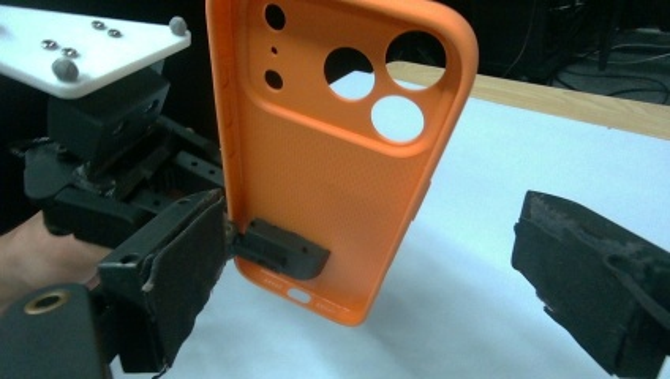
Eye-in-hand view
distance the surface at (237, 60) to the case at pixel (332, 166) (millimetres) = 49
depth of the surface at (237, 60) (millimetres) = 117
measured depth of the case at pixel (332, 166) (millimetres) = 129
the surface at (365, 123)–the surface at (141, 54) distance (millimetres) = 87
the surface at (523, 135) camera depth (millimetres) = 374
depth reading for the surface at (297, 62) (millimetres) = 110
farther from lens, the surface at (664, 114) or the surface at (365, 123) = surface at (664, 114)
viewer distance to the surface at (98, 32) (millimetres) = 129
